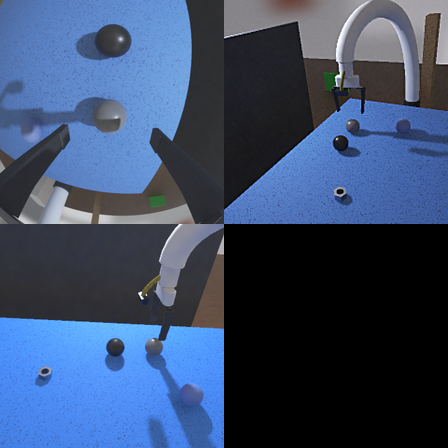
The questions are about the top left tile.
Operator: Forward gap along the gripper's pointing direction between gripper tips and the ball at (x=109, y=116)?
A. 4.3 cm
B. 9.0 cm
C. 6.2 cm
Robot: A
